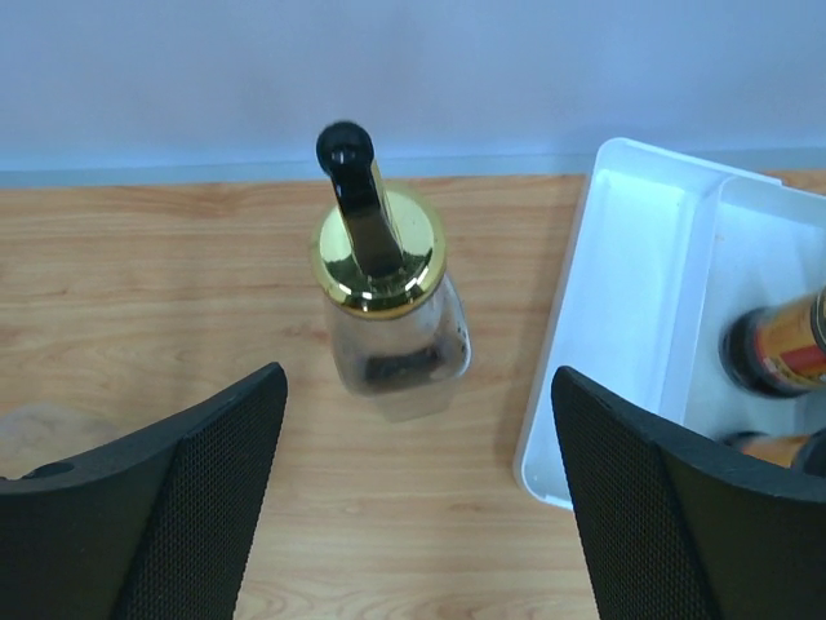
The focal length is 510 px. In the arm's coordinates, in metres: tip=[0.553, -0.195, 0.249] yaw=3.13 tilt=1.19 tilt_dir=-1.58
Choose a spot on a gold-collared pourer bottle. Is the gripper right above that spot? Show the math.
Gold-collared pourer bottle: at (396, 326)
Spot straight below the gripper: (424, 442)
Offset right in the picture ≈ -0.005 m
Offset up in the picture ≈ 0.012 m
Picture right, in the arm's axes = (cos(yaw), sin(yaw)) = (cos(3.13), sin(3.13)) = (-1.000, 0.012)
Picture up, in the arm's axes = (-sin(yaw), cos(yaw)) = (-0.012, -1.000)
Move = offset right × picture right + offset up × picture up = -0.005 × (-1.000, 0.012) + 0.012 × (-0.012, -1.000) = (0.005, -0.012) m
New position = tip + move = (0.553, -0.195) + (0.005, -0.012) = (0.558, -0.207) m
Length of the move = √(0.005² + (-0.012)²) = 0.013 m
Lined up (within 0.02 m)? 0.013 < 0.02, so yes
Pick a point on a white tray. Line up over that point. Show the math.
White tray: at (684, 244)
Spot straight below the gripper: (424, 442)
Offset right in the picture ≈ 0.207 m
Offset up in the picture ≈ 0.152 m
Picture right, in the arm's axes = (cos(yaw), sin(yaw)) = (cos(3.13), sin(3.13)) = (-1.000, 0.012)
Picture up, in the arm's axes = (-sin(yaw), cos(yaw)) = (-0.012, -1.000)
Move = offset right × picture right + offset up × picture up = 0.207 × (-1.000, 0.012) + 0.152 × (-0.012, -1.000) = (-0.209, -0.150) m
New position = tip + move = (0.553, -0.195) + (-0.209, -0.150) = (0.344, -0.345) m
Length of the move = √((-0.209)² + (-0.150)²) = 0.257 m
Lined up before the move (within 0.02 m)? 0.257 ≥ 0.02, so no
